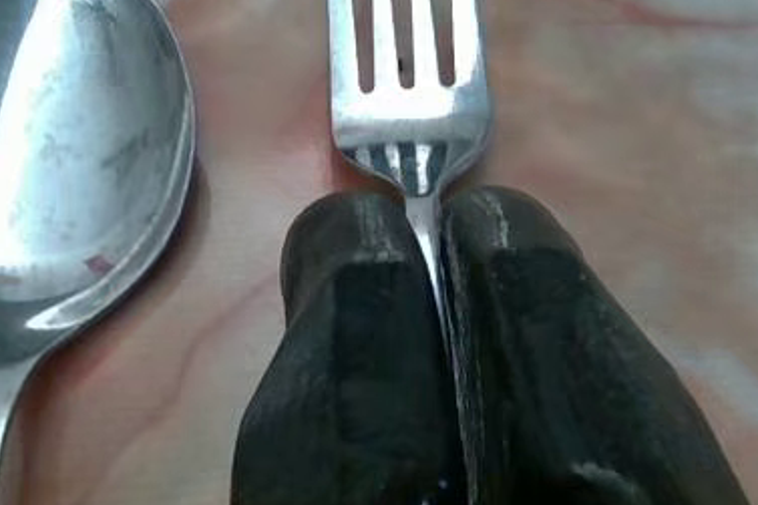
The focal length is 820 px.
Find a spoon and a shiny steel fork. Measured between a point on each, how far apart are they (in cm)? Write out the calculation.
Spoon: at (49, 161), depth ≈ 10.8 cm
Shiny steel fork: at (415, 135), depth ≈ 12.6 cm
Gap in the image plane ≈ 5.1 cm
Depth gap = 12.6 − 10.8 = 1.8 cm
Distance = √(gap in the image plane² + depth gap²) = √(5.1² + 1.8²) = 5.4 cm
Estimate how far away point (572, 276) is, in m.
0.08
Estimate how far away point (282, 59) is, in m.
0.14
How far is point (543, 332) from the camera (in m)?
0.07
